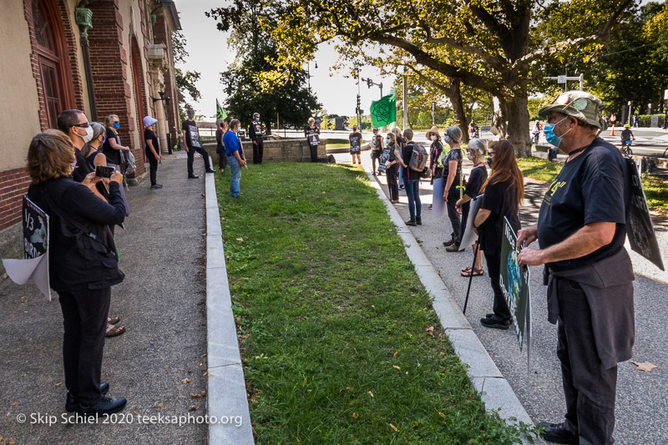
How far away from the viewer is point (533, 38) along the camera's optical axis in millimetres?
23609

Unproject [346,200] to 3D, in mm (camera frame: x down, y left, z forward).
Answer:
(-514, -287, 10430)

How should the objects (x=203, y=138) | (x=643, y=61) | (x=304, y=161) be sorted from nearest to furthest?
1. (x=304, y=161)
2. (x=203, y=138)
3. (x=643, y=61)

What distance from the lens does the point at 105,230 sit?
10.1 feet

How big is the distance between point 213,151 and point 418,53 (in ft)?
29.8

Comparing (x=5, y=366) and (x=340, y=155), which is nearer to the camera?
(x=5, y=366)

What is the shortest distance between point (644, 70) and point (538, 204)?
53139 millimetres

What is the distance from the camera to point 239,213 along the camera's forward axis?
891cm

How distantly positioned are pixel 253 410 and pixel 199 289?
2.43 m

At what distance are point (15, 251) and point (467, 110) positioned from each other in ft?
165

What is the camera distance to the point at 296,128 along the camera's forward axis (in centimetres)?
3834

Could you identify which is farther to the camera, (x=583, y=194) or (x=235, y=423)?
(x=235, y=423)

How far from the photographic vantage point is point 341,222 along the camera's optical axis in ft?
27.6

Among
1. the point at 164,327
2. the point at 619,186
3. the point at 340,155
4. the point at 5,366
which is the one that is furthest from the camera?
the point at 340,155

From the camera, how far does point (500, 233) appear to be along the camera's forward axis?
174 inches

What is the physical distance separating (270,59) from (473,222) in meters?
15.3

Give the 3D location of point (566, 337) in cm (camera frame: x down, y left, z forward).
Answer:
(70, -141, 267)

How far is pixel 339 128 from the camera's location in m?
76.9

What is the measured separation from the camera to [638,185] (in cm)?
243

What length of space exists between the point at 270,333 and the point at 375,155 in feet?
38.1

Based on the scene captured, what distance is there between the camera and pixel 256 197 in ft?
34.4

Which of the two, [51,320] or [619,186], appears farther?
[51,320]

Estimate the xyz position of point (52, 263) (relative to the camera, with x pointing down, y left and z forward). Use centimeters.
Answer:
(27, 185, 288)
